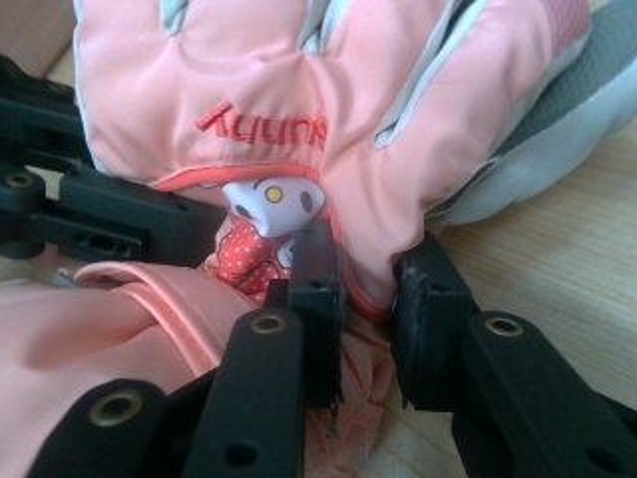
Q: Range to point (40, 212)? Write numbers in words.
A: Four inches
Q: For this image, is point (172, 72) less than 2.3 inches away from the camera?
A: No
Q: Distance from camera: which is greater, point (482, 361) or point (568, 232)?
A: Point (568, 232)
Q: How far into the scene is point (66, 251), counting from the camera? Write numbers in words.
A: Four inches
